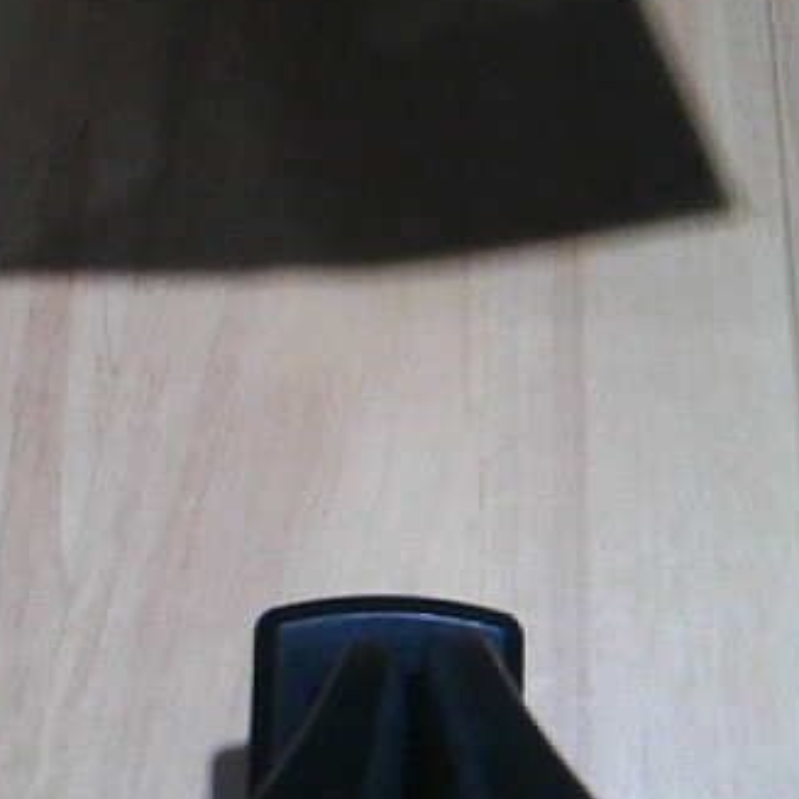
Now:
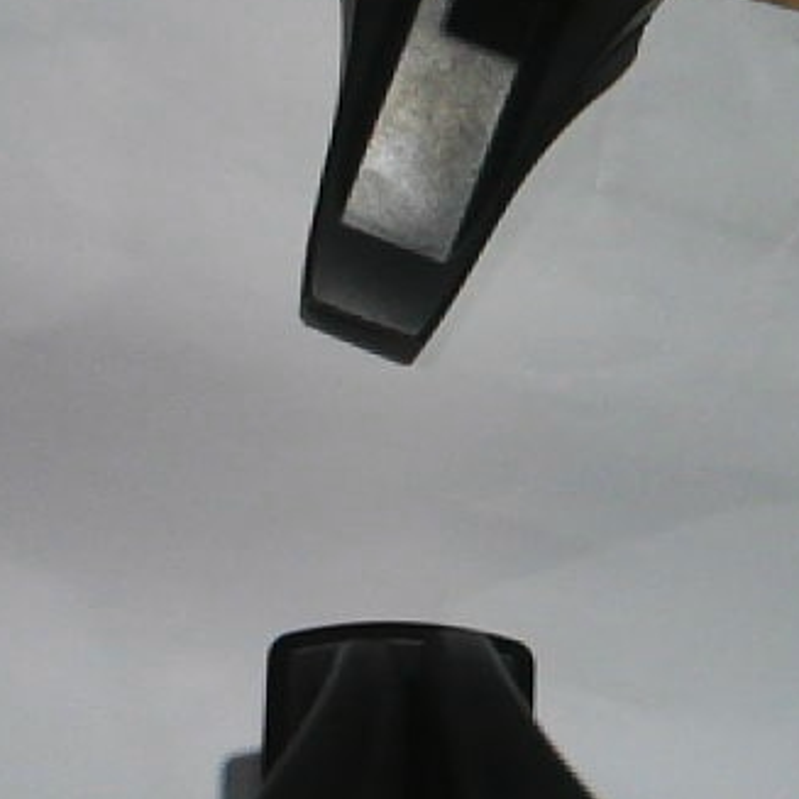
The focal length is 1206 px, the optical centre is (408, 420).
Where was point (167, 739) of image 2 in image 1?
[157, 720]
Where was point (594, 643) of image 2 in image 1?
[592, 619]
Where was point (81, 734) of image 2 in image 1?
[70, 717]
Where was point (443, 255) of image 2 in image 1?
moved
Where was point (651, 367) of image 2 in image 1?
[648, 339]
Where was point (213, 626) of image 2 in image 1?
[204, 606]
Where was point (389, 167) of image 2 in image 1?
moved
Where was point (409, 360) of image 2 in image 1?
moved
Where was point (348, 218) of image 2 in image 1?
moved
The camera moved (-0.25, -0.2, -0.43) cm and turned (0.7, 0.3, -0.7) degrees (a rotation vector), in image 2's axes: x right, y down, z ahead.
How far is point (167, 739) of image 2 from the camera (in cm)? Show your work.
Match in image 1: (157, 720)
Lens distortion: small
With the camera's turn undone = (157, 720) rotated by (-0.7, -0.3, 0.7) degrees = (146, 733)
Parallax in x = 146 - 167 = -21 px
Pixels from centre = 146 - 408 = -262 px
Depth = (focal length * move right - pixels from centre * move ahead) / parallax = (1206 * (-0.25) - (-262) * (-0.43)) / (-21) = (-301.5 - 112.66) / (-21) = -414.16 / (-21) = 19.7 cm
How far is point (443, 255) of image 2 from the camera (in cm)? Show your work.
Match in image 1: it moved, so can't triangulate
Estimated depth ~ 22.7 cm
